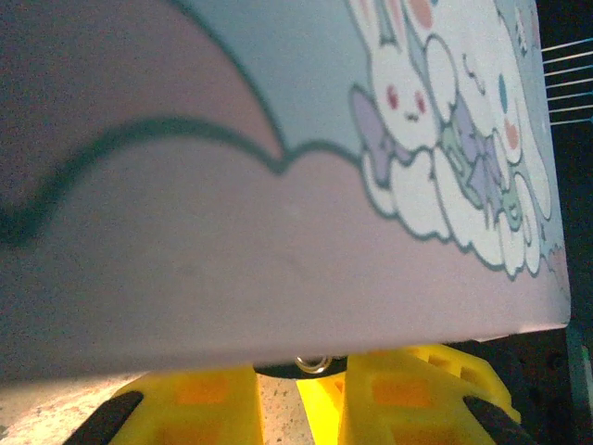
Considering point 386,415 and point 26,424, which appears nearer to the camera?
point 386,415

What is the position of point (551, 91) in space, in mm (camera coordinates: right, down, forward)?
(384, -196, 536)

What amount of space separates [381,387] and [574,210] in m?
0.605

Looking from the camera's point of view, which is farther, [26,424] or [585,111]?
[585,111]

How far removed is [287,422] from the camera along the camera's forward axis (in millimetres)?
162

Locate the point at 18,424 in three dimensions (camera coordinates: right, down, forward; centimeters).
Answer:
(-6.8, 4.9, 8.7)

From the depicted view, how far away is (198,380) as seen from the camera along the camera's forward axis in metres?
0.067

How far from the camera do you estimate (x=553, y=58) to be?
531mm

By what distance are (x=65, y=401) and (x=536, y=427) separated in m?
0.142

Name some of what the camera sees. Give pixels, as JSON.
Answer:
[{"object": "tin box", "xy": [278, 232]}]

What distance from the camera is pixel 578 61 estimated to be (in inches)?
20.15

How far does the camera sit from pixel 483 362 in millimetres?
118

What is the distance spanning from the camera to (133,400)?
6.1cm

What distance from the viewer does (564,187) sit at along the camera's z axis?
1.750 ft

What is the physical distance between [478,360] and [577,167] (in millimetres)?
549

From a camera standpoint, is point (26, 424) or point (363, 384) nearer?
point (363, 384)

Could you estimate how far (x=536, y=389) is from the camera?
0.125 metres
